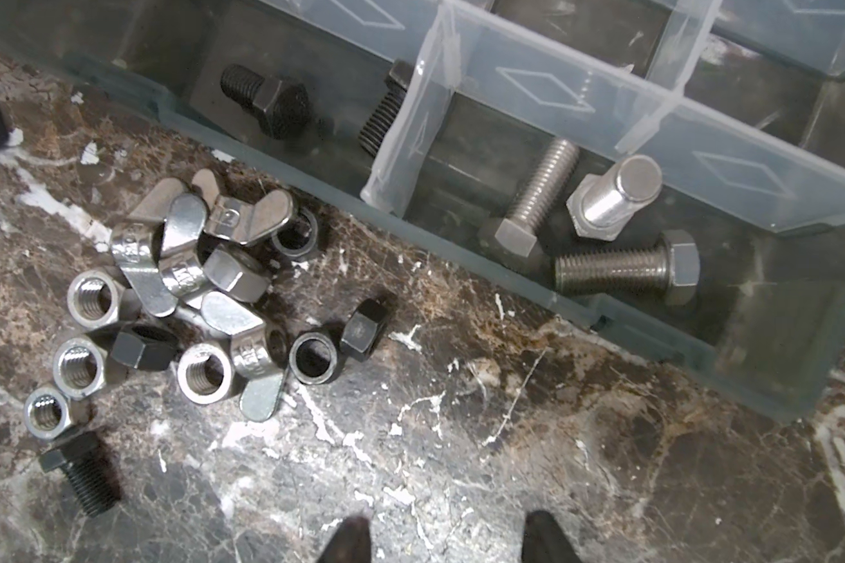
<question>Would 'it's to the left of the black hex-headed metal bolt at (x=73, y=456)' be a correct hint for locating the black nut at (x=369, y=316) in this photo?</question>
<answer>no</answer>
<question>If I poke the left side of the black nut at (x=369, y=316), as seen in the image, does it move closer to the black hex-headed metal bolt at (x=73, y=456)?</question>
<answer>no</answer>
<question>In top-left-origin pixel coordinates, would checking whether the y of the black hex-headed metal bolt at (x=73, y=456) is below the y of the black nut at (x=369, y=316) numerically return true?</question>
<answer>no</answer>
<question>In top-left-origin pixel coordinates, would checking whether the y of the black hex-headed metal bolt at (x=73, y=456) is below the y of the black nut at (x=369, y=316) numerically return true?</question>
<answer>no</answer>
